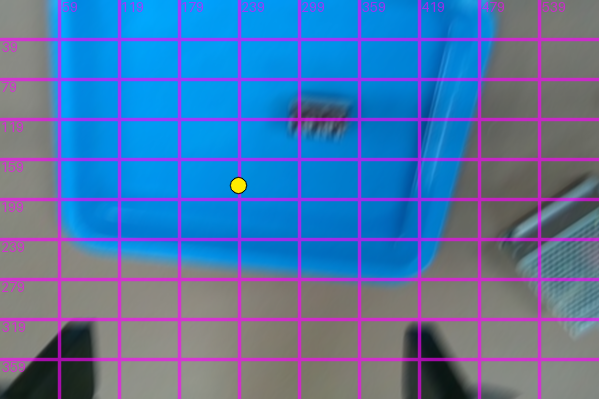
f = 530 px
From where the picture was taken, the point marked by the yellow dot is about 47.6 cm away.
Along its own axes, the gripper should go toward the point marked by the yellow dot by 3.0 cm left and 0.9 cm up.
